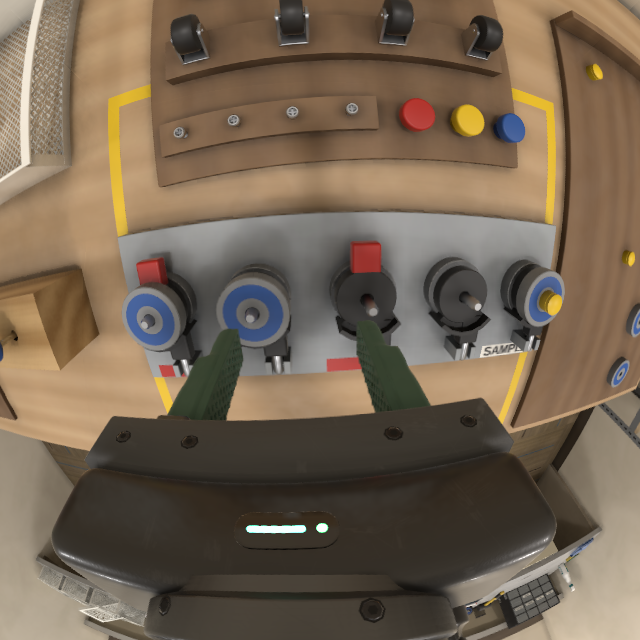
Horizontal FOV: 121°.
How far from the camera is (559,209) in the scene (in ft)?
0.736

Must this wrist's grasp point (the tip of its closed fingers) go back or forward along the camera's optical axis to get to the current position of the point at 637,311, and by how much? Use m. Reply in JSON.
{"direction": "forward", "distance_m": 0.095}

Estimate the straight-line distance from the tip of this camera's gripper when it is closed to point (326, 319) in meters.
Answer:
0.082

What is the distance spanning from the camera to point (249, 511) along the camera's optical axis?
0.049m

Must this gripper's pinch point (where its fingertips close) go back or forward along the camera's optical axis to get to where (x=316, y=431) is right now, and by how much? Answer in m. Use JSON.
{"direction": "back", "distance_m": 0.092}

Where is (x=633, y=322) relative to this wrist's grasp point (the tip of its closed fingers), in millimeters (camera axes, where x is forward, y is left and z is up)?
(100, -455, 8)

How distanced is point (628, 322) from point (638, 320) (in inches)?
0.79

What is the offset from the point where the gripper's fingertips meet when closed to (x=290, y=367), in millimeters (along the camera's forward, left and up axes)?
(67, 11, -25)

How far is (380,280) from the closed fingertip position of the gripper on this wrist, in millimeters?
78

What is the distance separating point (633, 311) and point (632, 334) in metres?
0.035

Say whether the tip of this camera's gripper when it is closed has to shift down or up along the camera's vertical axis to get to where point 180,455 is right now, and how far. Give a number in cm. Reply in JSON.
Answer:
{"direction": "down", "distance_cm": 2.1}

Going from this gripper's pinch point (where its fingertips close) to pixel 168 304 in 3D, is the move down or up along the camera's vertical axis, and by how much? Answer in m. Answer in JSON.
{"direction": "up", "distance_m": 0.022}

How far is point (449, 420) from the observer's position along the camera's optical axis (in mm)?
70

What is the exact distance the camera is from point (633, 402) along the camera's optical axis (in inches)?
41.17

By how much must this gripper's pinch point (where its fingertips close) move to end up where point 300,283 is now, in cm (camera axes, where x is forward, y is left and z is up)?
(6.6, 0.3, 3.9)

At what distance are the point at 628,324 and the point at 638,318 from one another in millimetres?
20

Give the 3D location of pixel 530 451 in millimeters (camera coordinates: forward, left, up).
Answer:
(1609, -1460, -912)

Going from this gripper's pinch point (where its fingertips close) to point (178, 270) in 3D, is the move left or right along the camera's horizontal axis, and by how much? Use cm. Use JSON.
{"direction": "left", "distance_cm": 10.0}

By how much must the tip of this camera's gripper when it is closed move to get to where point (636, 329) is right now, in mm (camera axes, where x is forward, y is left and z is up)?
(106, -475, -2)

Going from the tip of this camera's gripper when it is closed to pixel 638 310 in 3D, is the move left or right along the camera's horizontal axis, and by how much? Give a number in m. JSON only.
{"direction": "right", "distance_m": 0.462}
